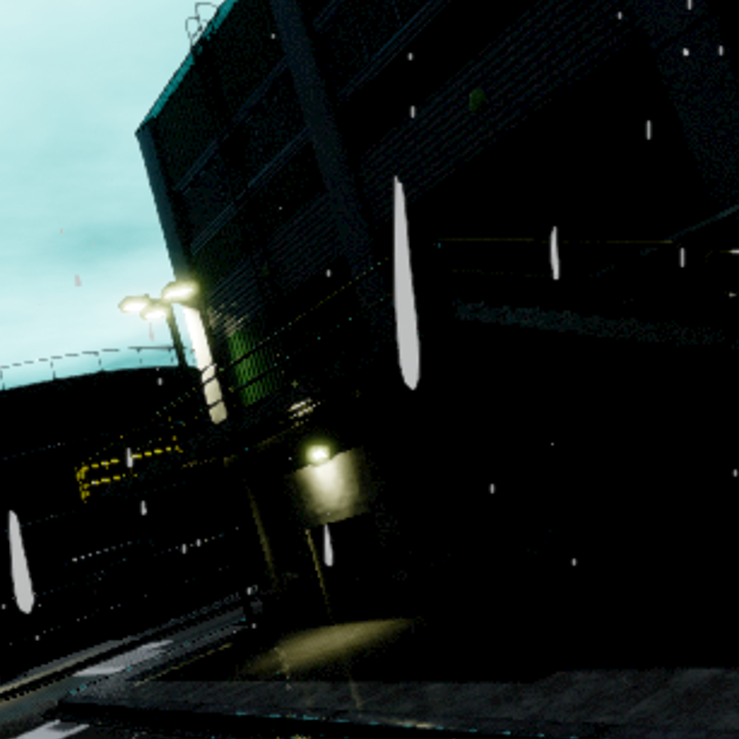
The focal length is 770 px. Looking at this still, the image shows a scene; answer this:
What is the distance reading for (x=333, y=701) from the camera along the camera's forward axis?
12.3 m

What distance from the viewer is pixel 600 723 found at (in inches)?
300

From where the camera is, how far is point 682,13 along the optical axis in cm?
964

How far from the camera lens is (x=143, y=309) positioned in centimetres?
2303

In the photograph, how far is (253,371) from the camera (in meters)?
20.8

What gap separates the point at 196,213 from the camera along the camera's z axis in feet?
73.2

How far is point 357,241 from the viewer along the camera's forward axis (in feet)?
52.8

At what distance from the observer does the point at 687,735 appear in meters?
6.66

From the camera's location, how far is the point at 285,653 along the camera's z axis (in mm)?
17950

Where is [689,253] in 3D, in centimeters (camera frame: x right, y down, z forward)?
(459, -167, 1033)
